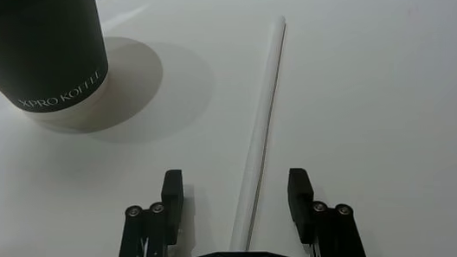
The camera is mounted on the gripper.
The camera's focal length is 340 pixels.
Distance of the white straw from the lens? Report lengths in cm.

16.5

